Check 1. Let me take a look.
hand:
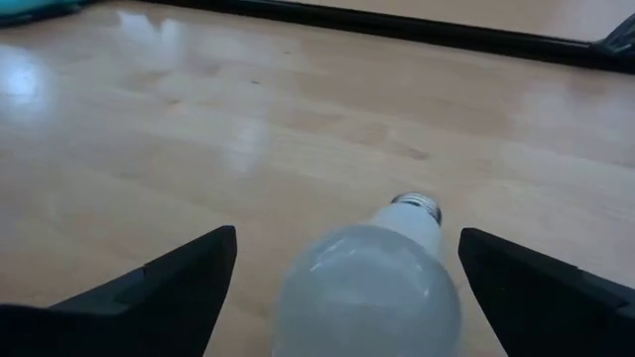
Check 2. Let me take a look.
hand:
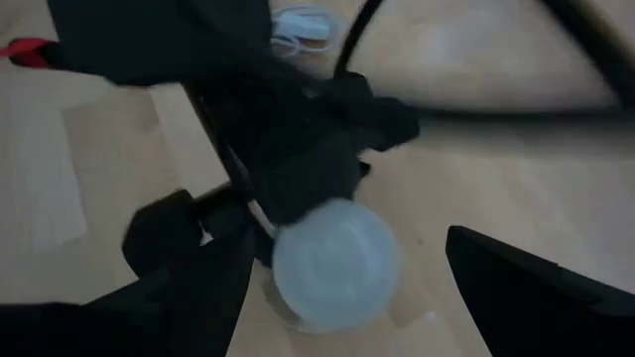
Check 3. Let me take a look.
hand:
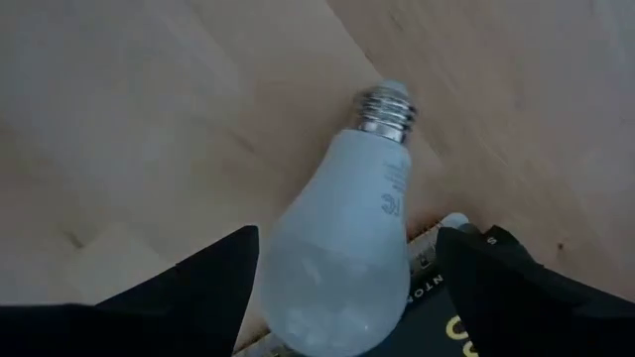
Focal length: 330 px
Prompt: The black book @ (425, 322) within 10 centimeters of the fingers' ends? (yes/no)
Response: yes

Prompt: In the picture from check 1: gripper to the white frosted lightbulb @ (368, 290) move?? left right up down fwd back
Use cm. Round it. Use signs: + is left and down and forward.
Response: (0, 0, -3)

